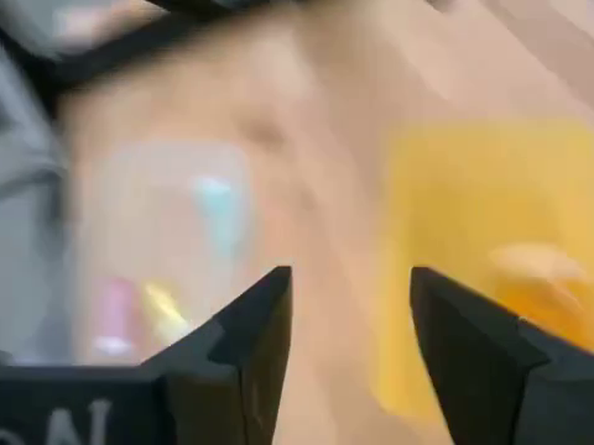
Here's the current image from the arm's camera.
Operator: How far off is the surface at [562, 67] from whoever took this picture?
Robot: 35.1 cm
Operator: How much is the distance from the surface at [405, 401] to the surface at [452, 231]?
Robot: 12.8 cm
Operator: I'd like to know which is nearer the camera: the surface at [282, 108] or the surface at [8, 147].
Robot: the surface at [282, 108]
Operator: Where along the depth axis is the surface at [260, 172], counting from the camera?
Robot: 37.4 cm
